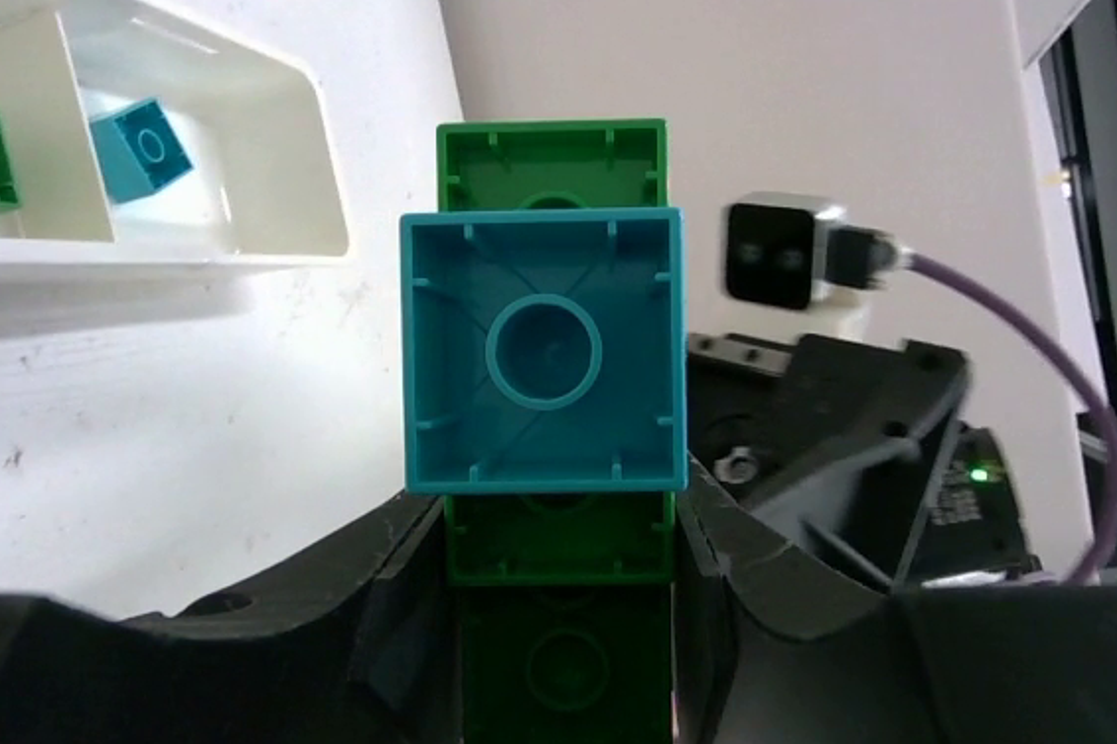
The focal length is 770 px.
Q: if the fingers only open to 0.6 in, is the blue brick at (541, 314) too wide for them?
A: yes
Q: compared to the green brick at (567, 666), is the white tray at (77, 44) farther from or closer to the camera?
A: farther
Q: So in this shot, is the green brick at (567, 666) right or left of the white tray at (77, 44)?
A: right
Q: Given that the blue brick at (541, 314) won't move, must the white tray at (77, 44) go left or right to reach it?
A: right
